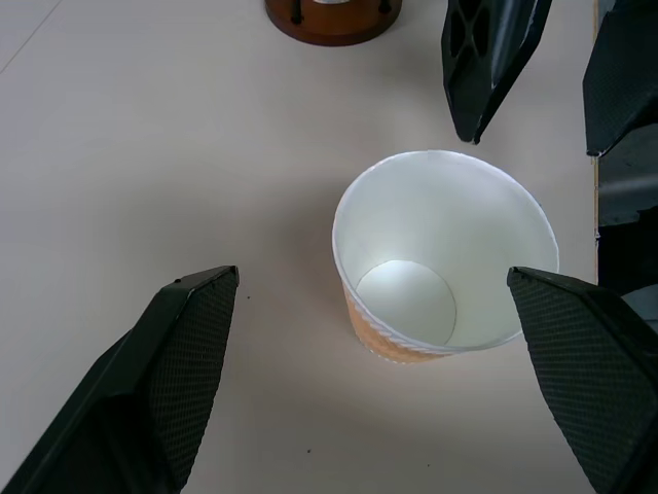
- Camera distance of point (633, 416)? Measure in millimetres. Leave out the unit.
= 61
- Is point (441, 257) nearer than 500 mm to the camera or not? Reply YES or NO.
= YES
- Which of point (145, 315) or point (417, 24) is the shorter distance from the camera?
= point (145, 315)
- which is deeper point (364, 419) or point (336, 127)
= point (336, 127)
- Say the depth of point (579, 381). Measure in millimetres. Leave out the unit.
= 74
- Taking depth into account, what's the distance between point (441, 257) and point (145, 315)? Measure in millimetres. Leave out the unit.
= 161
